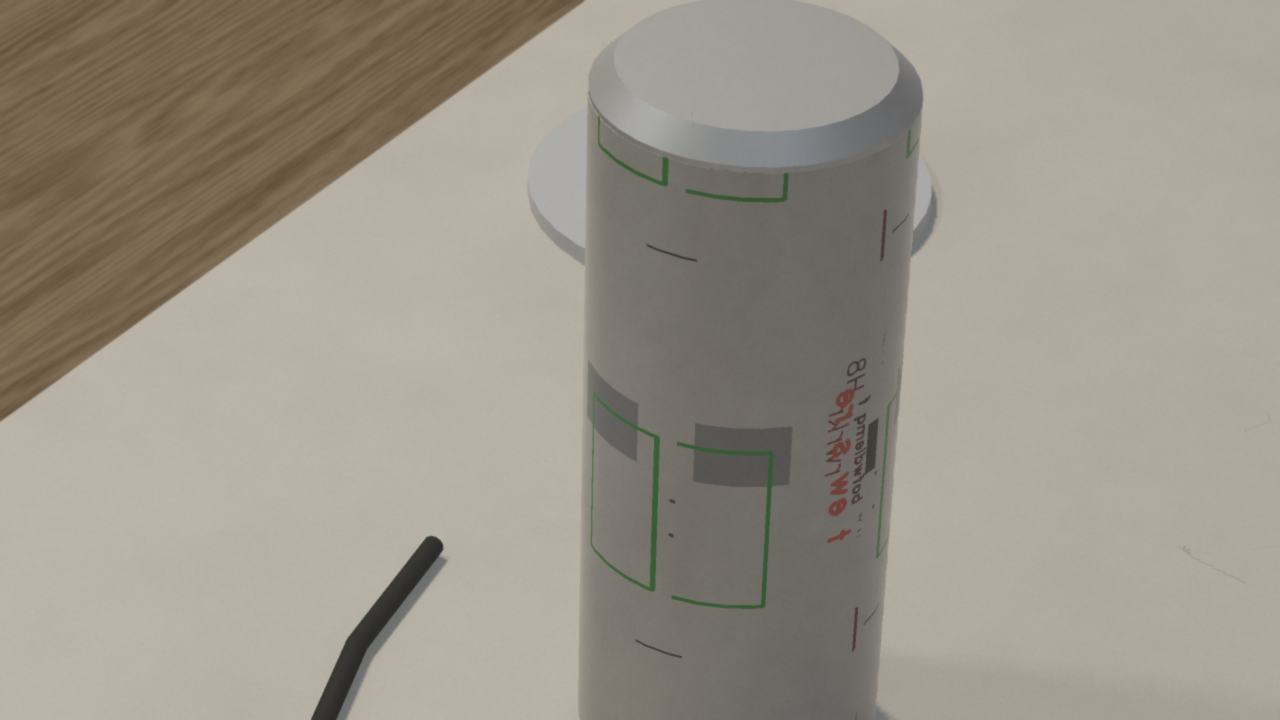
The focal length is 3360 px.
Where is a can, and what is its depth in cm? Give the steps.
Pixel: (742, 361)
Endpoints: (583, 358), (902, 363)
Apparent size = √((902 − 583)² + (363 − 358)²) = 319 px
True size ≈ 5.2 cm
Distance = focal length × true size / apparent size = 3360 × 5.2 / 319 = 54.8 cm
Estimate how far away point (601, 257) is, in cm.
53.5
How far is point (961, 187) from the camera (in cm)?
76.5
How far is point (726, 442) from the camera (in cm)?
53.6
